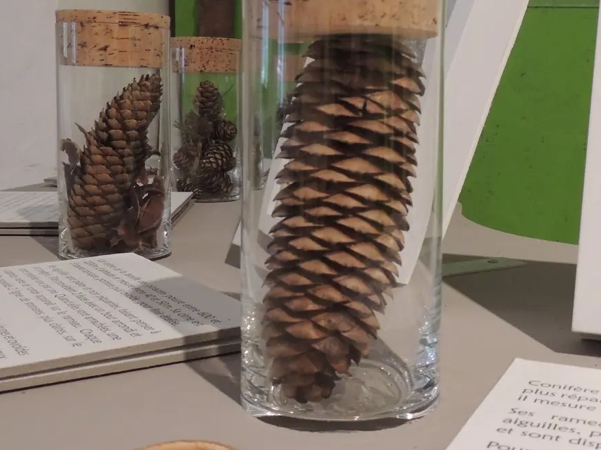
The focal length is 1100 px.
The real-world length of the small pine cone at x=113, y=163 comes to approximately 11.0 cm.
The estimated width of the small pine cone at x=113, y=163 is 3.7 cm.
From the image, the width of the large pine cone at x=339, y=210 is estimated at 4.7 cm.
